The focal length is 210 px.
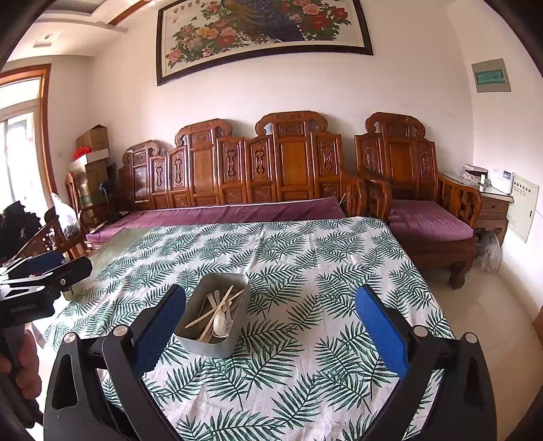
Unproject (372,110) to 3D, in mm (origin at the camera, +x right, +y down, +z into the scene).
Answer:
(763, -886, 1238)

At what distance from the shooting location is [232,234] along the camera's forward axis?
821mm

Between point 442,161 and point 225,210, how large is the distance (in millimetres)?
1810

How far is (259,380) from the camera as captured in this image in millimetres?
294

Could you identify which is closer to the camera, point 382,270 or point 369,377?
point 369,377

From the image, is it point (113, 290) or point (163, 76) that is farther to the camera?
point (163, 76)

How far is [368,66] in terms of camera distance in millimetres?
1098

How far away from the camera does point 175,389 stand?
0.266 meters

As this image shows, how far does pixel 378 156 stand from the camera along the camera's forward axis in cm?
130.1

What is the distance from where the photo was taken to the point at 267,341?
37.3 centimetres

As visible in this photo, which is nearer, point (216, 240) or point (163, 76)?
point (216, 240)

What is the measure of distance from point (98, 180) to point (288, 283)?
2.126 m

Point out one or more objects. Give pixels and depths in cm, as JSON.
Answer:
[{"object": "pale spoon", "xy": [221, 322], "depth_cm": 38.9}, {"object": "grey metal box", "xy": [210, 344], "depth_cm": 31.5}, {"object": "leaf-print tablecloth", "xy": [305, 258], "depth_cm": 62.6}, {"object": "armchair", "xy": [424, 217], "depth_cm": 97.0}]

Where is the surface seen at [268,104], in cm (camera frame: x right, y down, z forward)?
(-1.5, -92.6, 135.8)

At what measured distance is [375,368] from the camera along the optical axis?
0.276m

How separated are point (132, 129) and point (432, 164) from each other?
8.768 ft

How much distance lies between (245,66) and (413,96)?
1345 millimetres

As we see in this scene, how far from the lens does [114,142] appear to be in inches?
64.41
